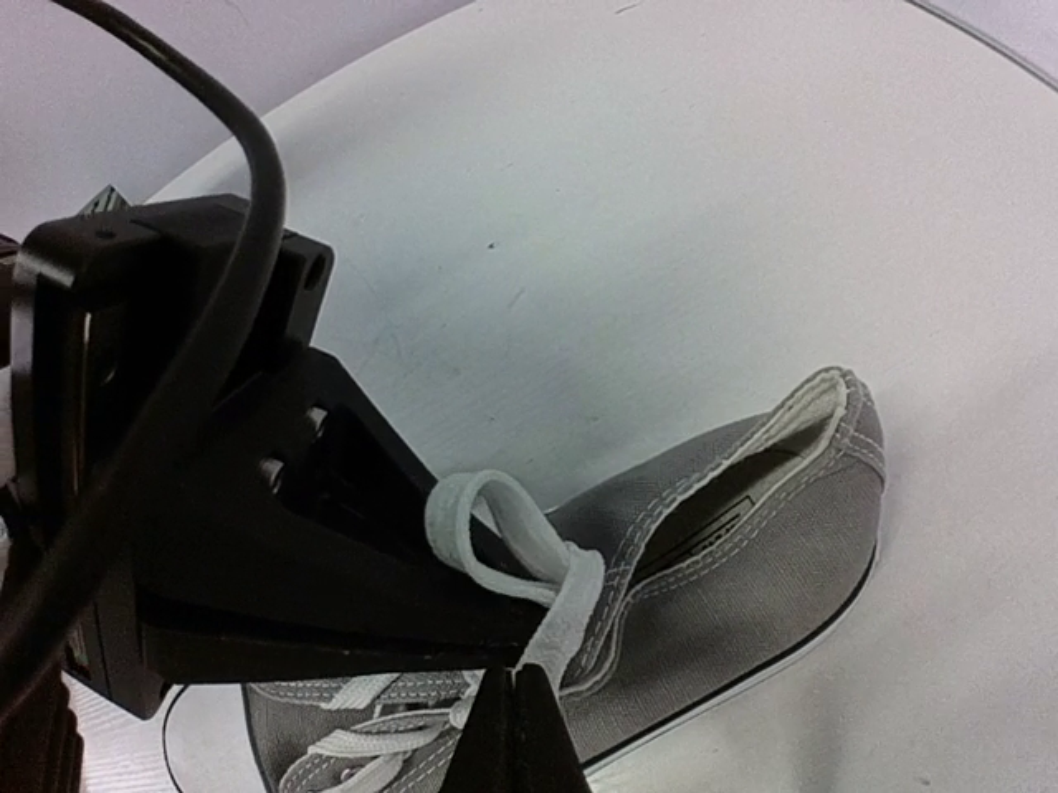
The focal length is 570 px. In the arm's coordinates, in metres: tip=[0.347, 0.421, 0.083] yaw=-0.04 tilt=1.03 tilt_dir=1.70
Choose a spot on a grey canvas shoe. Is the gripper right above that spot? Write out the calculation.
Grey canvas shoe: at (736, 537)
Where the gripper would land: (576, 689)
Gap right in the picture ≈ 0.044 m
Gap up in the picture ≈ 0.033 m
Picture right, in the arm's axes = (cos(yaw), sin(yaw)) = (cos(-0.04), sin(-0.04)) = (0.999, -0.040)
Picture up, in the arm's axes = (-sin(yaw), cos(yaw)) = (0.040, 0.999)
Move = gap right · picture right + gap up · picture up = 0.044 · (0.999, -0.040) + 0.033 · (0.040, 0.999) = (0.045, 0.031) m
Goal = tip + move = (0.347, 0.421) + (0.045, 0.031) = (0.392, 0.452) m
Length of the move = √(0.045² + 0.031²) = 0.055 m
Lined up (within 0.02 m)? 0.055 ≥ 0.02, so no
